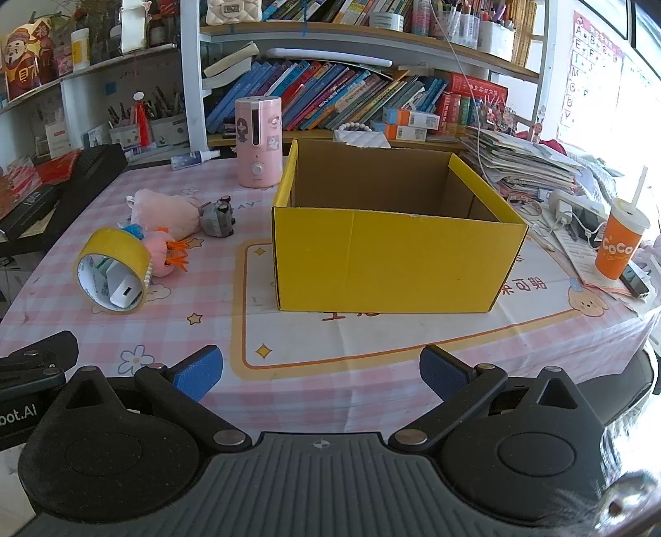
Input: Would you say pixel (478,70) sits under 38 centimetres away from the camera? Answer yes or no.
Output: no
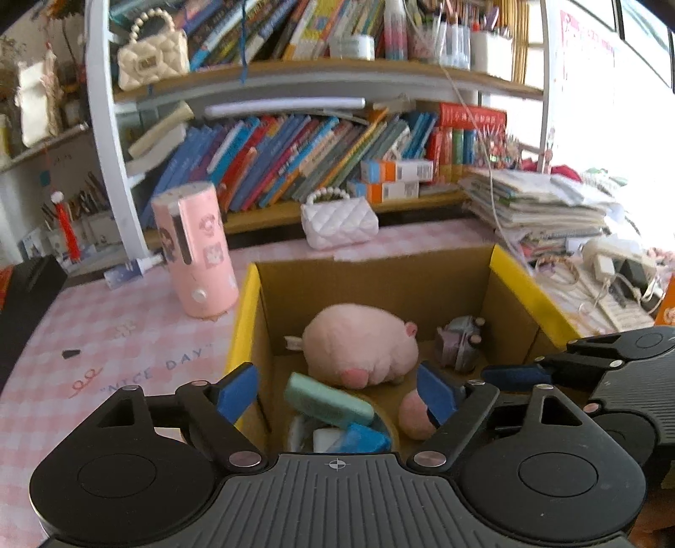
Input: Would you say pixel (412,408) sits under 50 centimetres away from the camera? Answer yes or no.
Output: yes
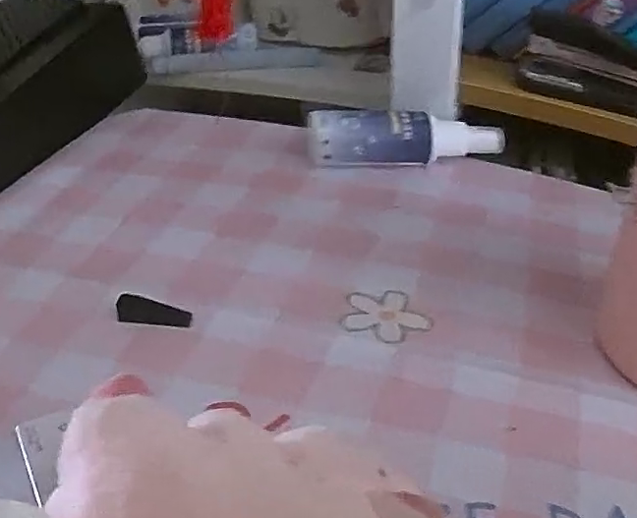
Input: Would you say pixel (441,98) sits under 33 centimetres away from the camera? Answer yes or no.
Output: no
